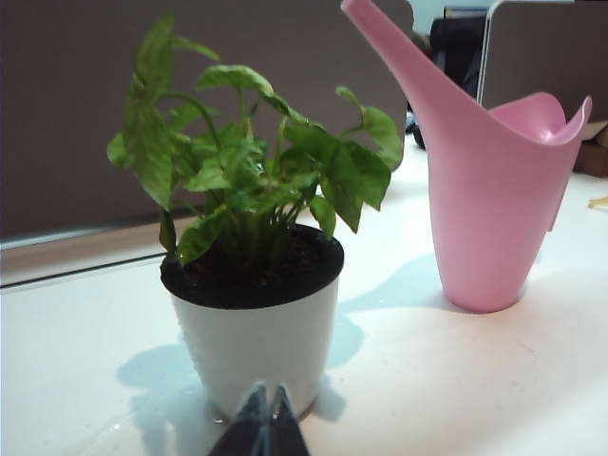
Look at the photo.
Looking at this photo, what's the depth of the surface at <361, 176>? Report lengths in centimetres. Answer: 26
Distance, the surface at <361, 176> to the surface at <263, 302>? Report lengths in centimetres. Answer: 10
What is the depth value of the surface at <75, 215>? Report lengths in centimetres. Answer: 67
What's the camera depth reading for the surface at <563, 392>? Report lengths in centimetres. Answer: 36
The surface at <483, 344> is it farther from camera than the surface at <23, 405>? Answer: yep
